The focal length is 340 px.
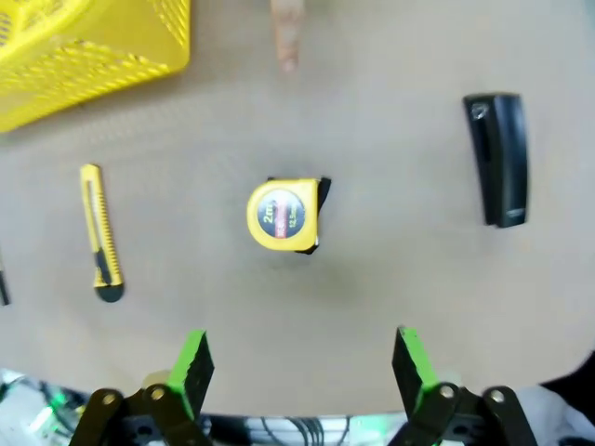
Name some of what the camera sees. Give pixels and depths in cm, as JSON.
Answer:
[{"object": "tape measure", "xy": [284, 216], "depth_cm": 27.2}]

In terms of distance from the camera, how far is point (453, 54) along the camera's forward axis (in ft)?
0.85

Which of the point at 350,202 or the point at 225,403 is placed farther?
the point at 225,403

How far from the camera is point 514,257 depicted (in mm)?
283

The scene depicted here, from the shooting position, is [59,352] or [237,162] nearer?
[237,162]

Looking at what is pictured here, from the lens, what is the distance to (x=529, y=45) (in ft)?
0.81

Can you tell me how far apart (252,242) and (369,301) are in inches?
4.68

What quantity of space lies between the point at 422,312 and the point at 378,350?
0.06 m

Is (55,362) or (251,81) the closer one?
(251,81)

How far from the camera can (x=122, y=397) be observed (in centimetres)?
8.6

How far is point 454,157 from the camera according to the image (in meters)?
0.28

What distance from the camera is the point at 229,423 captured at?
497mm

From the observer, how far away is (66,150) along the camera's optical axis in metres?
0.30

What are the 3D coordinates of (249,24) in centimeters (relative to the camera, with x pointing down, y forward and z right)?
(-19.0, 27.0, -4.5)

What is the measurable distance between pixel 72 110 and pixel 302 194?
0.27 metres

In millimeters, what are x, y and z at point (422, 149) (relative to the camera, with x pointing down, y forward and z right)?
(-72, 276, 108)

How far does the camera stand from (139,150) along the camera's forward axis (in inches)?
11.64

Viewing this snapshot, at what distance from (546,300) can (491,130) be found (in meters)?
0.20
